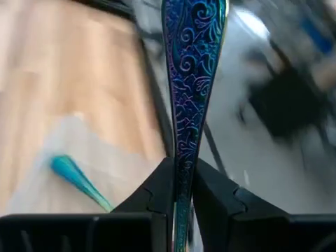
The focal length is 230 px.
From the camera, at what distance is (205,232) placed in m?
0.085

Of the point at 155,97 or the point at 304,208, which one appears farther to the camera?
the point at 304,208

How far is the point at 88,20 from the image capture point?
1.686 ft

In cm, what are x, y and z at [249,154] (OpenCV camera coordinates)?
(70.1, 24.5, 195.8)

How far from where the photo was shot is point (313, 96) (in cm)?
192.8

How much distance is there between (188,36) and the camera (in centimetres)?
8.1

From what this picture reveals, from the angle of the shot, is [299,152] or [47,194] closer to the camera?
[47,194]

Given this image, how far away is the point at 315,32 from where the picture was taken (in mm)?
2757

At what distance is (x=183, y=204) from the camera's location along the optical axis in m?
0.099

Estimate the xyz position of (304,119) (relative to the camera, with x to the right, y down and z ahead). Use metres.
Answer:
(1.210, -0.052, 2.024)

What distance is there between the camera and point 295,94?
2009 millimetres

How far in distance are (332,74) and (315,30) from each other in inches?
27.05

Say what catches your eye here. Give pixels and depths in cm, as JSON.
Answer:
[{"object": "iridescent purple-teal patterned metal spoon", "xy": [192, 64], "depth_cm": 8.3}]

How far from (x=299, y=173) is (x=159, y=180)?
2.484 meters

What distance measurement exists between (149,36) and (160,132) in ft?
0.864

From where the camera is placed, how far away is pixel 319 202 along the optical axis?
6.823 ft

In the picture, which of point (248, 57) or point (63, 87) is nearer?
point (63, 87)

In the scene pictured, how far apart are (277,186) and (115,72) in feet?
6.134
